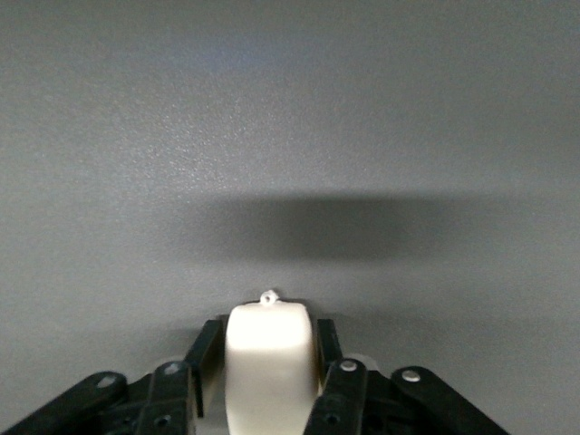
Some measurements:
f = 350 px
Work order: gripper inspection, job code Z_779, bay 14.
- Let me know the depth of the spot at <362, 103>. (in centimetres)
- That's 15.2 cm.
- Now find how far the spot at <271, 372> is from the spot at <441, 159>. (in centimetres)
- Approximately 11.4 cm.
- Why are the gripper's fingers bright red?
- They aren't red; they're black.
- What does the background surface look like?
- A plain, smooth grey surface.
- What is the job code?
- Z_779
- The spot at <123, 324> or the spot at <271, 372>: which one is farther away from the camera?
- I'd go with the spot at <123, 324>.
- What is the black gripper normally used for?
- It is used to grasp and hold objects.
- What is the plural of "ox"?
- Oxen
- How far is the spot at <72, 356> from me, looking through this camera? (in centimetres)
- That's 16.0 cm.
